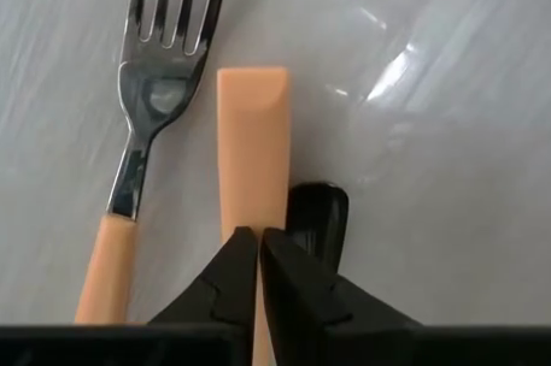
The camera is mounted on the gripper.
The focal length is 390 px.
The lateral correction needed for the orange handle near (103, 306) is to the left.
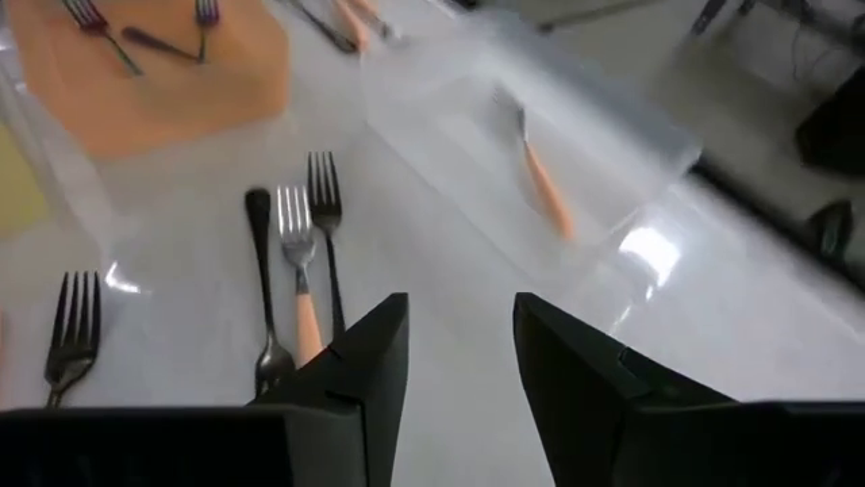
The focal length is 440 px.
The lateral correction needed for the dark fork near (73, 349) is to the left.
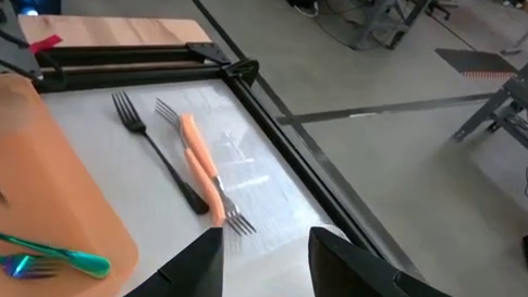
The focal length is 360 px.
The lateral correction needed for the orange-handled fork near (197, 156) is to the left.
